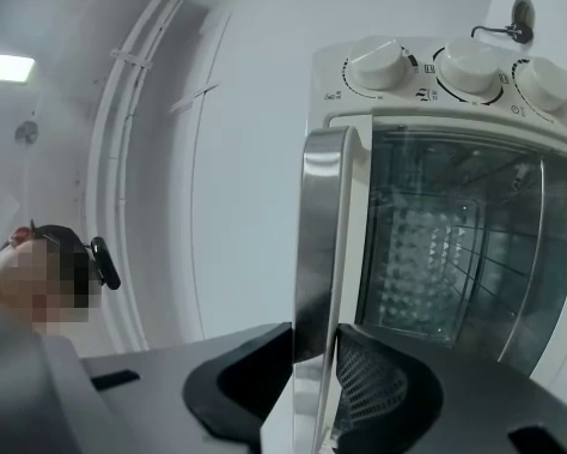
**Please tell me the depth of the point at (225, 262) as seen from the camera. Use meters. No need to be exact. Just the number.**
1.07

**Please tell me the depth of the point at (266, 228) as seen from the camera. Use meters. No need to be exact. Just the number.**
0.88

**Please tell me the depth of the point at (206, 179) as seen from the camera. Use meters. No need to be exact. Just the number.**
1.13

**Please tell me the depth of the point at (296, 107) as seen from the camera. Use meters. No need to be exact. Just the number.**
0.75

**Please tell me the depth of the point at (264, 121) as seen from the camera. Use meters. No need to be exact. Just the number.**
0.85

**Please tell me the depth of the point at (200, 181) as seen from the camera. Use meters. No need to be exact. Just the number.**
1.17

